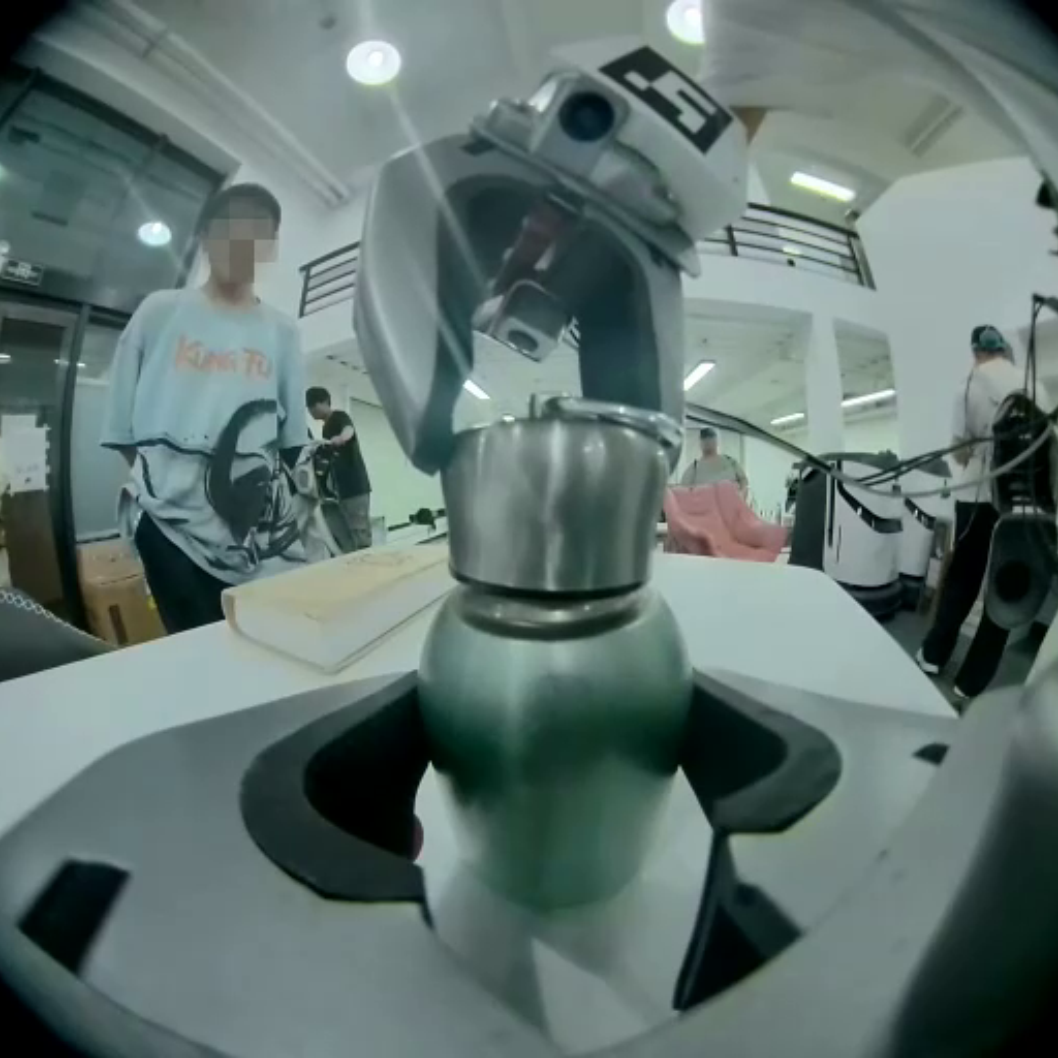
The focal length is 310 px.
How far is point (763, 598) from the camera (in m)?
0.283
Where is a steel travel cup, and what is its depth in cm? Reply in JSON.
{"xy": [556, 701], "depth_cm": 6.4}
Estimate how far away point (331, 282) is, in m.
2.461
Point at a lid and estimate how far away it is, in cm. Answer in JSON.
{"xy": [561, 484], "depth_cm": 6.3}
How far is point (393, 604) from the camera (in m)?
0.250
